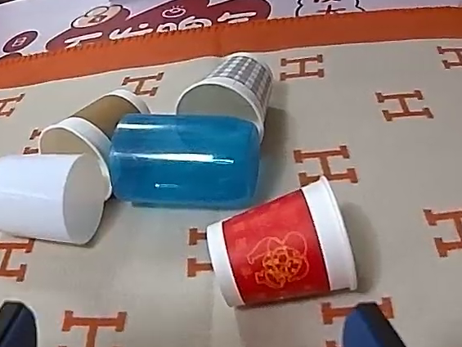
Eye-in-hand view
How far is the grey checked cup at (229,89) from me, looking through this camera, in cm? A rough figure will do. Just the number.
37

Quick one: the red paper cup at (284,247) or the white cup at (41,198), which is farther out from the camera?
white cup

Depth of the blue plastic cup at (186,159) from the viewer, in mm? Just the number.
353

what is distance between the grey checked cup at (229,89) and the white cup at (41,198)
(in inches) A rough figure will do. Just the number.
6

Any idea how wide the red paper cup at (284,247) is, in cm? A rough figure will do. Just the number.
8

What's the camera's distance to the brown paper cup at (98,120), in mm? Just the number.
385

